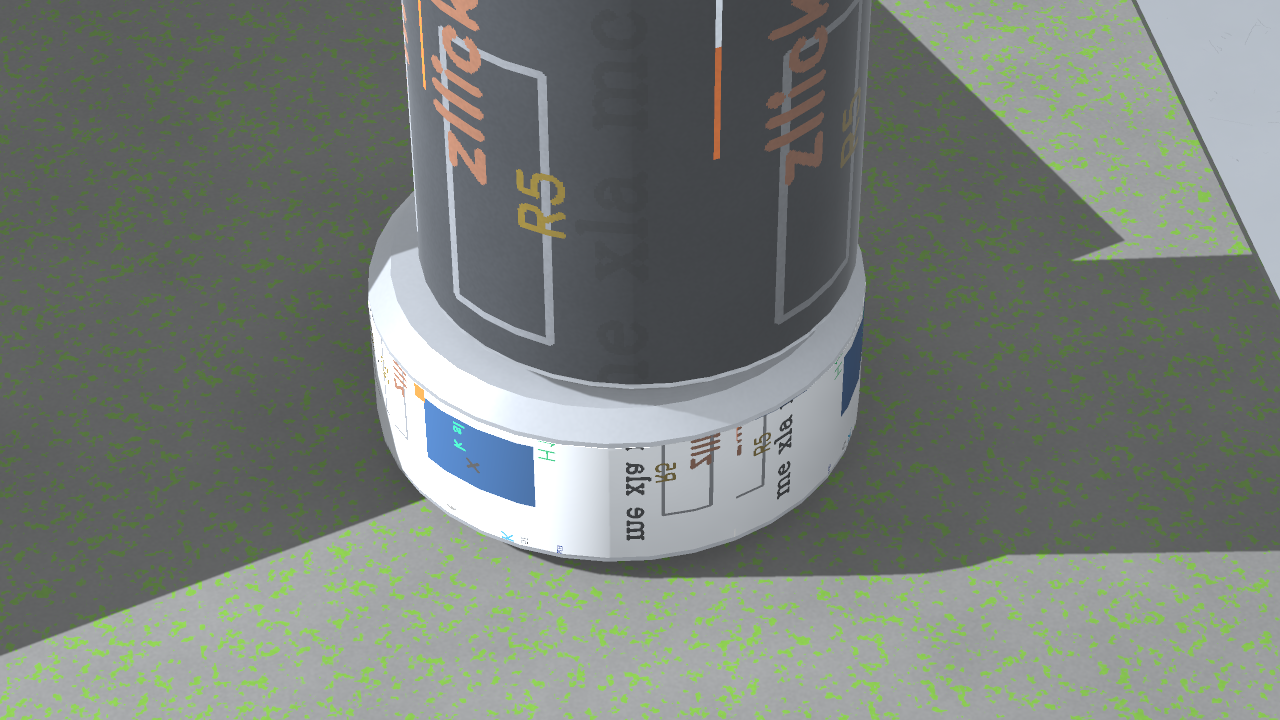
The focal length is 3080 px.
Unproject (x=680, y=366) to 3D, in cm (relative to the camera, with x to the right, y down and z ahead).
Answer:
(0.6, 0.1, 49.1)

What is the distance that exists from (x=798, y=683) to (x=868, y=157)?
0.139 metres

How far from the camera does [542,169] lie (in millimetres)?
467

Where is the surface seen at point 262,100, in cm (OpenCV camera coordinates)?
(-7.5, -5.2, 61.5)

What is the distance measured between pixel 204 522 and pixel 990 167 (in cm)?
17.2

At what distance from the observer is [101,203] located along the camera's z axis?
591mm

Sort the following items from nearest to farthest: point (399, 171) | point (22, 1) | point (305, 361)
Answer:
point (305, 361), point (399, 171), point (22, 1)

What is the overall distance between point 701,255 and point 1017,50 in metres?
0.171

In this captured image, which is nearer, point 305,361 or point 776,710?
point 776,710

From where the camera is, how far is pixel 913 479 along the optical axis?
0.533 meters

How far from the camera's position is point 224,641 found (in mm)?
506

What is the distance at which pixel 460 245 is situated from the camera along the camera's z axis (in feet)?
1.607

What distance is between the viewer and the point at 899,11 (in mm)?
637

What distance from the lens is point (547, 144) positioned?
0.463 metres

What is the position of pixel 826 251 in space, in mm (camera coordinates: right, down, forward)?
(30, -17, 495)

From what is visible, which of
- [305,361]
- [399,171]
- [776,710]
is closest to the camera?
[776,710]

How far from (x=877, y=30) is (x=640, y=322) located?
168mm

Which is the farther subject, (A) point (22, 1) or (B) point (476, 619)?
(A) point (22, 1)

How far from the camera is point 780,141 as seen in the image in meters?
0.469

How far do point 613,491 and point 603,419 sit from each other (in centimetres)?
1.4

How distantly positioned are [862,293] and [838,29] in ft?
0.226

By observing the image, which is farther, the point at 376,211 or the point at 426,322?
the point at 376,211

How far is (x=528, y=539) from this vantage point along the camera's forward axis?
20.21 inches
